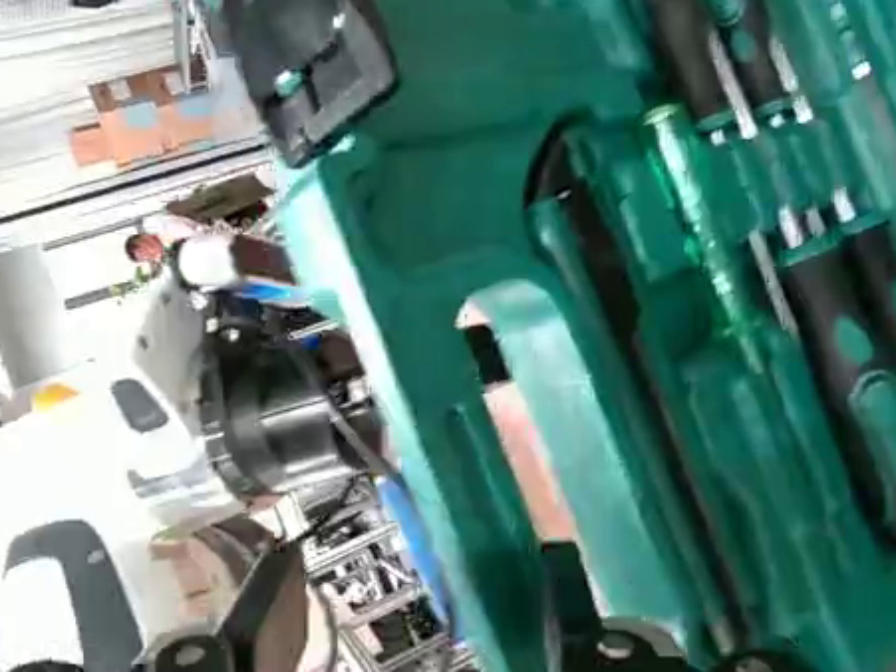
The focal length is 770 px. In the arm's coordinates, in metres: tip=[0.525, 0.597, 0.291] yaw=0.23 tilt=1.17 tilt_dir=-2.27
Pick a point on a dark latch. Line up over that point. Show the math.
Dark latch: at (306, 8)
Where the gripper would land: (524, 523)
Error right in the image ≈ -0.064 m
Error up in the image ≈ 0.091 m
Image right, in the arm's axes = (cos(yaw), sin(yaw)) = (cos(0.23), sin(0.23)) = (0.974, 0.228)
Image up, in the arm's axes = (-sin(yaw), cos(yaw)) = (-0.228, 0.974)
Move = error right · image right + error up · image up = -0.064 · (0.974, 0.228) + 0.091 · (-0.228, 0.974) = (-0.083, 0.074) m
New position = tip + move = (0.525, 0.597) + (-0.083, 0.074) = (0.442, 0.671) m
Distance to move = √((-0.083)² + 0.074²) = 0.111 m
Lined up before the move (within 0.02 m)? 0.111 ≥ 0.02, so no
